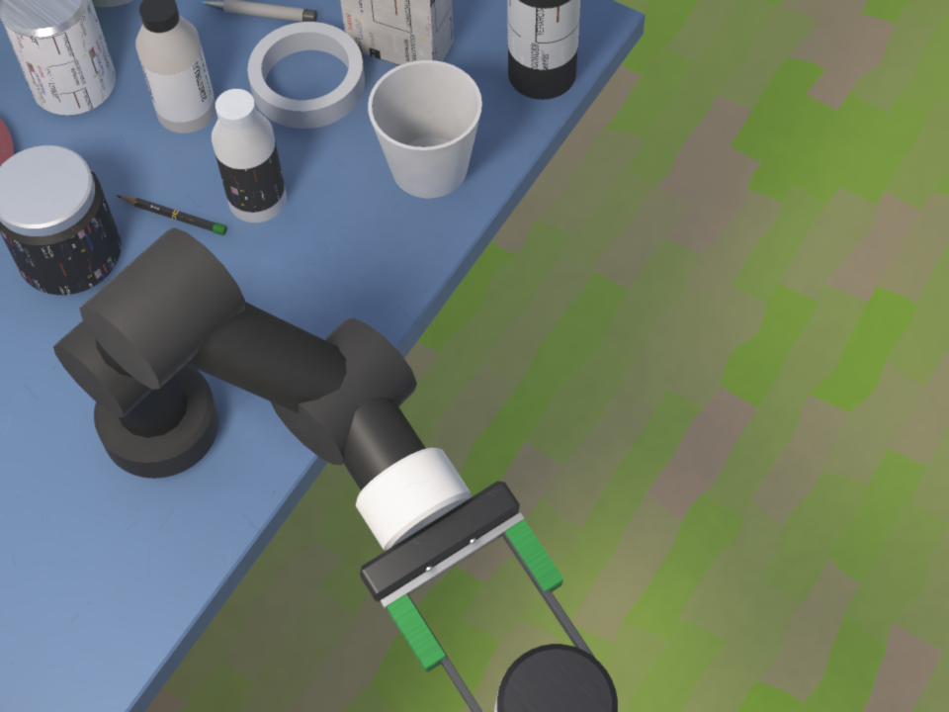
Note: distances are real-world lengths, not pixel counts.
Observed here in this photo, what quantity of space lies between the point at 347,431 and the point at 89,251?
1.061ft

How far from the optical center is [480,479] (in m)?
1.96

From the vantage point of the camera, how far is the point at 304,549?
6.308ft

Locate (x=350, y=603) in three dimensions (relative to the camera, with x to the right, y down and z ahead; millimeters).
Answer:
(-147, 294, 1887)

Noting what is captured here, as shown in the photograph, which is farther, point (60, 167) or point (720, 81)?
point (720, 81)

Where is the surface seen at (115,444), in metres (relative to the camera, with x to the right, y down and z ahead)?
(-0.267, 0.066, 1.181)

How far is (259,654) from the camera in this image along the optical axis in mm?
1858

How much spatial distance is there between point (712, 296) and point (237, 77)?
0.88 m

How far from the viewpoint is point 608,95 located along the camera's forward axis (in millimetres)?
2259

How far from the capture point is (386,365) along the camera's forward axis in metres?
1.06

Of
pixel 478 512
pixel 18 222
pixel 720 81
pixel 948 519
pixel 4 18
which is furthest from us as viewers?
pixel 720 81

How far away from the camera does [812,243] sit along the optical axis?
2.13m

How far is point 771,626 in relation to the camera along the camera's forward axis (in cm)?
186.2

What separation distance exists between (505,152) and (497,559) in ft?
2.29

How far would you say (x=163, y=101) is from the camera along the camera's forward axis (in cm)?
133.3

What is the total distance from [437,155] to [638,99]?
1048mm
